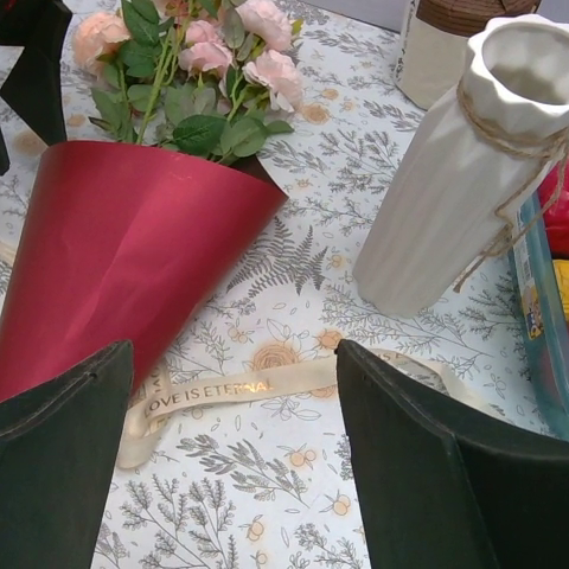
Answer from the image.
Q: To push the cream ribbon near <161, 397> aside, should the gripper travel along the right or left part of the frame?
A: Left
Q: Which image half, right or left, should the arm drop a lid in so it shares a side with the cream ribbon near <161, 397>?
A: Left
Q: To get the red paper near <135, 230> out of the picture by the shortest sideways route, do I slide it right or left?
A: Left
